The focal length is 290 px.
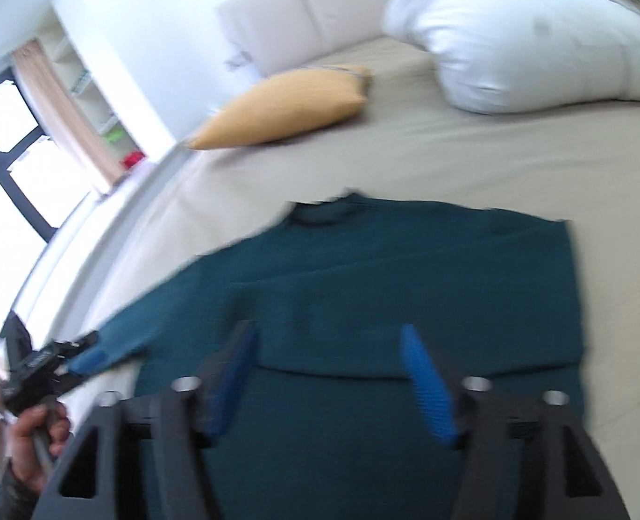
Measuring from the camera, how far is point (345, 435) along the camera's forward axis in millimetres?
187

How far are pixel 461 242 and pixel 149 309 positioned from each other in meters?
0.449

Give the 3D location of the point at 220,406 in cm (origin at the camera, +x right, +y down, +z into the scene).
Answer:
(-2.8, 4.1, 6.9)

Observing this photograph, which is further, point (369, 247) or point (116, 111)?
point (116, 111)

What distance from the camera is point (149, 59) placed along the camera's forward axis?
1441mm

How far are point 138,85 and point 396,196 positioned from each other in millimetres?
2153

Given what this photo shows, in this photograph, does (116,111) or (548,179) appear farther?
(116,111)

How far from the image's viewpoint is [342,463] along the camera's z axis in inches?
6.79

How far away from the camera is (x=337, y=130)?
21.70 inches

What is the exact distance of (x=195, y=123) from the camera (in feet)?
6.292

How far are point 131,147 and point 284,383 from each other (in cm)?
266.5

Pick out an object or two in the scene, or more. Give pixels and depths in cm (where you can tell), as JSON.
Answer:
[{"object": "beige bed sheet", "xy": [501, 163], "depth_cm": 30.5}, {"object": "pale padded headboard", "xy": [310, 13], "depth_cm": 113.9}, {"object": "white pillow", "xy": [539, 51]}, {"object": "dark teal long-sleeved sweater", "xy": [385, 289], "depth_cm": 25.8}, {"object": "mustard cushion", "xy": [282, 107], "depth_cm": 59.7}]

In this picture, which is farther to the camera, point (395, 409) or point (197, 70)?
point (197, 70)

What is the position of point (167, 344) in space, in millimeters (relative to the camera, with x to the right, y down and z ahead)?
(-201, 111, 331)

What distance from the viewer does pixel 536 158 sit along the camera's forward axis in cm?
28.2

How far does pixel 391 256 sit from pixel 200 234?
0.350 metres

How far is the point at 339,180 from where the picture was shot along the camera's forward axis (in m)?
0.421

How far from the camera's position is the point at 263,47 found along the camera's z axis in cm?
135.3
